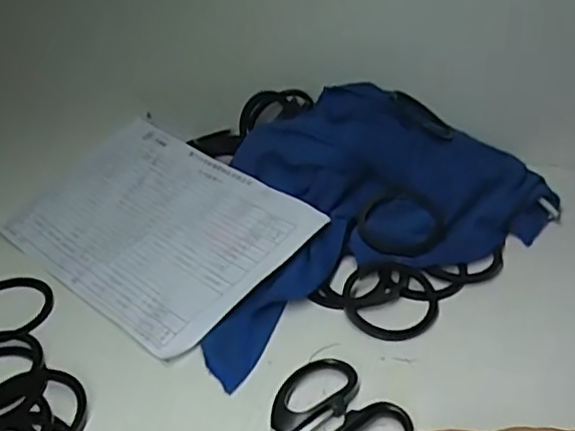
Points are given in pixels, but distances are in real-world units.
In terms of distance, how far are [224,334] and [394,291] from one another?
0.110 meters

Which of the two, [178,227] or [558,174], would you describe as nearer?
[178,227]

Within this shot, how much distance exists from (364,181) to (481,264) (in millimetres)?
96

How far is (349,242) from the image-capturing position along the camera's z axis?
0.432m

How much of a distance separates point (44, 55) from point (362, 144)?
0.322 meters

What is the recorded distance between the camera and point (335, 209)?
439mm

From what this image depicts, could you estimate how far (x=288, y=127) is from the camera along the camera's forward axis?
0.468 metres

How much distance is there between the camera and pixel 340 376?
13.65 inches

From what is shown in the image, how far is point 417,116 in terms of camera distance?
1.600ft

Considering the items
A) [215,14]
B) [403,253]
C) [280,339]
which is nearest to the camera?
[280,339]

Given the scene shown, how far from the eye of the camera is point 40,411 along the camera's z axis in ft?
1.082

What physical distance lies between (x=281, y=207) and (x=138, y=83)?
0.243 metres

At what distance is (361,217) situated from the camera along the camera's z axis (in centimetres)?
43.7

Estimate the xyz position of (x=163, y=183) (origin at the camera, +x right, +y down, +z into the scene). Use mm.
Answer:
(-93, -24, 487)

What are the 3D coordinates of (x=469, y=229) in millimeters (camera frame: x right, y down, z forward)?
(123, 9, 434)

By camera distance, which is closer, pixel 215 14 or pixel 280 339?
pixel 280 339

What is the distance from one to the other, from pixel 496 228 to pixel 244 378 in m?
0.205

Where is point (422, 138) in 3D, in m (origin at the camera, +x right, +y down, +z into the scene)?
(0.098, -0.055, 0.465)

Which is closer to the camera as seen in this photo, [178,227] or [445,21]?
[178,227]

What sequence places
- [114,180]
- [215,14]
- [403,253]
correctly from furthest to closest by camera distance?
[215,14] > [114,180] > [403,253]

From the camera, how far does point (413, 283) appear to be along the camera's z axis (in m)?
0.401

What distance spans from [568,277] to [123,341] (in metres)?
0.277

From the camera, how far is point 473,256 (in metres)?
0.424
